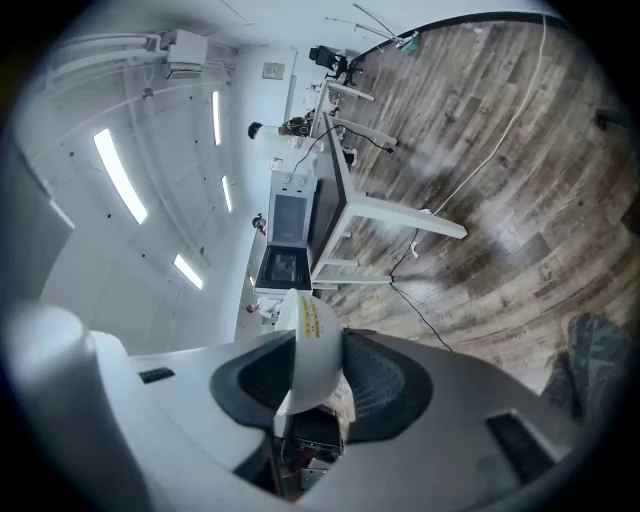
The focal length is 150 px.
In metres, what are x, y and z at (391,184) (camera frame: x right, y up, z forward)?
(0.655, 0.647, 1.266)

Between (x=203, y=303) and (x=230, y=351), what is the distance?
15.317 ft

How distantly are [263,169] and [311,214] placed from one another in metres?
4.585

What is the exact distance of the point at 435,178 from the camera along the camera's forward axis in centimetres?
80.3

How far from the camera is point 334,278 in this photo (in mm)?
1090

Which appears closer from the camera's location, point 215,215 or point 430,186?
point 430,186

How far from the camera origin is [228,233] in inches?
179.67

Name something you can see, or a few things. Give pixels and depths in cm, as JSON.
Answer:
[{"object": "bowl", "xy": [307, 339], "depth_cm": 8.9}, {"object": "microwave", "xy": [289, 222], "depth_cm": 83.4}]

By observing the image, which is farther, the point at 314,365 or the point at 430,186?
the point at 430,186

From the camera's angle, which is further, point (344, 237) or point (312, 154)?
point (344, 237)

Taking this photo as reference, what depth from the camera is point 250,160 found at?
3.952m

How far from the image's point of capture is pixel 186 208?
8.815ft

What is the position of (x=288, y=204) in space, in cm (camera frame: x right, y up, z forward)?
(-18.1, 26.7, 78.8)

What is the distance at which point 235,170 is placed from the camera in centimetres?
412.2

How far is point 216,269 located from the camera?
3.875 metres

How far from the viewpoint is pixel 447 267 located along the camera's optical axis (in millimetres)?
723

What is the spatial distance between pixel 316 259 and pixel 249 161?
16.021ft

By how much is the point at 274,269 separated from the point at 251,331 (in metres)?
4.534
